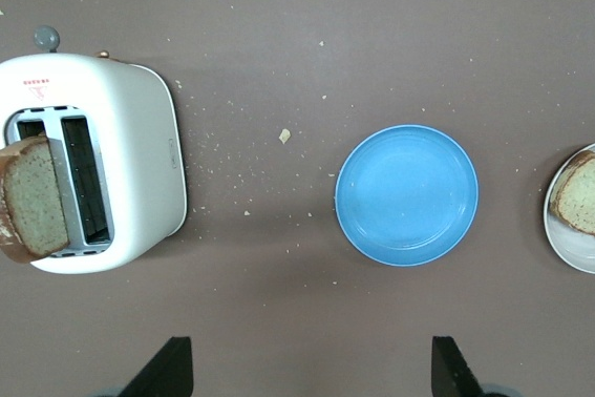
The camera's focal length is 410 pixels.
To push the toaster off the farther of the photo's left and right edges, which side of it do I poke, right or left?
Left.

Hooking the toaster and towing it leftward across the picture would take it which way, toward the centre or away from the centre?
Away from the centre.

